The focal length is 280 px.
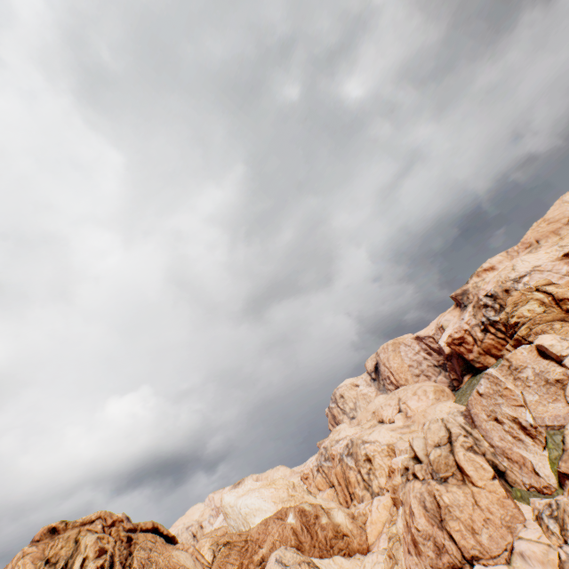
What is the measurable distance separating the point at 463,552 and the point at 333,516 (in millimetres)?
33831

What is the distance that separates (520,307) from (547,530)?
1816cm

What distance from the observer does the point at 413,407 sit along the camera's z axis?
259 feet

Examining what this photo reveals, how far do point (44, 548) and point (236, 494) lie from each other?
34.9 m

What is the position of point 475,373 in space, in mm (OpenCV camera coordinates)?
(52703, 24693, 78625)

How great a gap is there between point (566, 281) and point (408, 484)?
80.1 feet

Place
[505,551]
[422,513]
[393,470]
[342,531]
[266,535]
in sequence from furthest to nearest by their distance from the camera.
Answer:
[393,470] → [342,531] → [266,535] → [422,513] → [505,551]

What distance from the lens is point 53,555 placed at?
31.1 m

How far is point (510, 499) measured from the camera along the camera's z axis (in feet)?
67.7

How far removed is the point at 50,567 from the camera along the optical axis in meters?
29.4

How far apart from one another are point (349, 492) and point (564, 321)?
62.6 meters

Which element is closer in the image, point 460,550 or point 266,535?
point 460,550

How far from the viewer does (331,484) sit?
260ft

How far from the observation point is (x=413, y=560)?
24.0m

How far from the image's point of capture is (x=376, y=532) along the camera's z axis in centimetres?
4894

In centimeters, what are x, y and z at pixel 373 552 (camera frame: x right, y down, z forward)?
(1068, 3203, 3400)

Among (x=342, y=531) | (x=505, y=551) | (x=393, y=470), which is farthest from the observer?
(x=393, y=470)

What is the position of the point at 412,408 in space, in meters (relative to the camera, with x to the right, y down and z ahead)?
(35.51, 34.52, 79.19)

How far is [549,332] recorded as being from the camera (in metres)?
25.7

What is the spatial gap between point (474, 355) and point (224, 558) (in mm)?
71140

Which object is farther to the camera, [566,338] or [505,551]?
[566,338]

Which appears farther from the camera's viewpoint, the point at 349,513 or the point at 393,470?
the point at 349,513

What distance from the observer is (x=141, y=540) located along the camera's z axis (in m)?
40.5
